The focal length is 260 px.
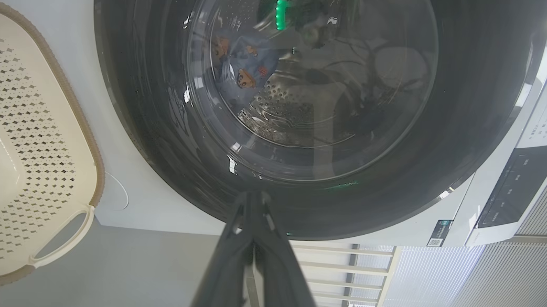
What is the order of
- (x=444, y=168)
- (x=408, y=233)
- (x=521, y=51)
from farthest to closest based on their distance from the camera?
(x=408, y=233)
(x=444, y=168)
(x=521, y=51)

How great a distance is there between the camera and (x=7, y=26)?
0.269 metres

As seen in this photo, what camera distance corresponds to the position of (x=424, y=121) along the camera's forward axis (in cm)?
31.0

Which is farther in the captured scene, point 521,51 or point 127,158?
point 127,158

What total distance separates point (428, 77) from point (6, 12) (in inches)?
18.71

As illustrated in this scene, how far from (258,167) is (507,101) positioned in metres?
0.295

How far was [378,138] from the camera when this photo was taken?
0.345m

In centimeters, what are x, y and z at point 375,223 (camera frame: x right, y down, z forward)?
(14.6, 10.1, 37.5)

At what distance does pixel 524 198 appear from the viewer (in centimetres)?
39.2

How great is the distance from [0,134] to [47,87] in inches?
5.09

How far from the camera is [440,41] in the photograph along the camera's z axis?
0.868 feet

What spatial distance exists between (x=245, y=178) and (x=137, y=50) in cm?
21.9

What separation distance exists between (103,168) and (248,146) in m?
0.236

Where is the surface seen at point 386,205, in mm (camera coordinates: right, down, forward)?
(155, 72, 362)

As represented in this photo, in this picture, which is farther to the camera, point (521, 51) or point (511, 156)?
point (511, 156)

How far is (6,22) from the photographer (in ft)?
0.866

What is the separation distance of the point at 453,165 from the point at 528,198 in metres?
0.198

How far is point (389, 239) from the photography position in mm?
444

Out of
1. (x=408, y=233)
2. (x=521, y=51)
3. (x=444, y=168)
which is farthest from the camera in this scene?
(x=408, y=233)

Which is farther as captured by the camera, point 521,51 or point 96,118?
point 96,118

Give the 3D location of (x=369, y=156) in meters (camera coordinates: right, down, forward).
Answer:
(0.129, 0.004, 0.353)

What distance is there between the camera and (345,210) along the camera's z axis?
0.379 meters

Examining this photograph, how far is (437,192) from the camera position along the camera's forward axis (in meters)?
0.334
